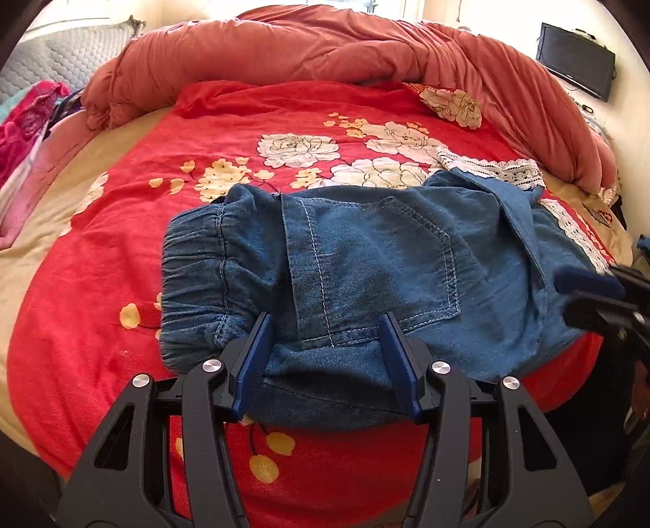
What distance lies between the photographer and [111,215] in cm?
18.5

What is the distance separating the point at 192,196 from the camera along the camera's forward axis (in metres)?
0.220

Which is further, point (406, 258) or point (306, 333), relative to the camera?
point (406, 258)

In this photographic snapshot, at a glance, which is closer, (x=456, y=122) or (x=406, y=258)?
(x=406, y=258)

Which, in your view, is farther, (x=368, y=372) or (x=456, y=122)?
(x=456, y=122)

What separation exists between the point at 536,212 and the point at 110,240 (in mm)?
477

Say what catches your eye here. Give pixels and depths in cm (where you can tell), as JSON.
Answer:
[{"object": "bunched salmon duvet", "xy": [325, 49], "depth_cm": 44.8}, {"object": "red floral bedspread", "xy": [171, 134], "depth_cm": 31.7}, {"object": "TV", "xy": [575, 55]}, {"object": "blue denim pants", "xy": [366, 268], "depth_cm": 12.7}]

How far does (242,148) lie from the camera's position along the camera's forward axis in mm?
298

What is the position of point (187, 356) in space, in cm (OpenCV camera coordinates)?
(-6.2, 4.4, 9.6)

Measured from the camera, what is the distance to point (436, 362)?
75 millimetres

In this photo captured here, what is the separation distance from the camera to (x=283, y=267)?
12.0cm

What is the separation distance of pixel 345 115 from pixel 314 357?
46.7 centimetres

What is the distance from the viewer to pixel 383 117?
44.8 cm

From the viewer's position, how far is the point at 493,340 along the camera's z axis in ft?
0.391

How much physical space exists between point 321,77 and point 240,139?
0.317 meters

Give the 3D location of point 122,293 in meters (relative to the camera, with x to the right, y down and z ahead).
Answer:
(-0.139, 0.023, 0.130)

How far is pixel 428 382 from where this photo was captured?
7.0 cm

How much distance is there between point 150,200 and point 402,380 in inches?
10.73
